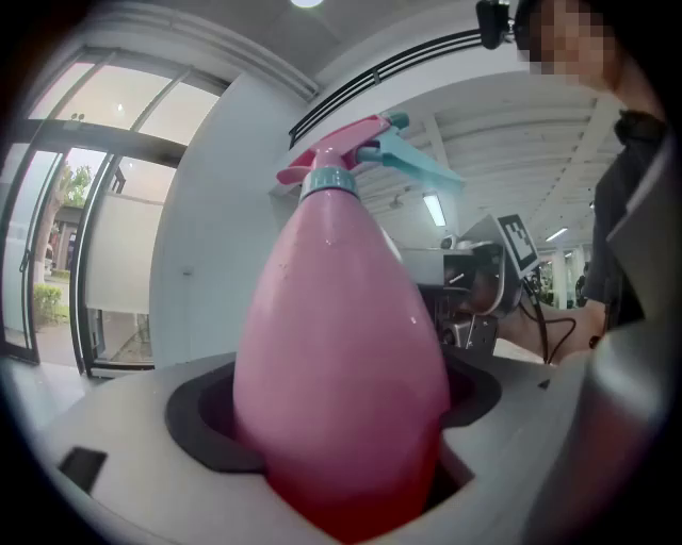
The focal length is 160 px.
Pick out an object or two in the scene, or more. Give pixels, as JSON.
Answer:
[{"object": "teal screw collar", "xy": [325, 182]}]

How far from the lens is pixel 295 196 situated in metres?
1.709
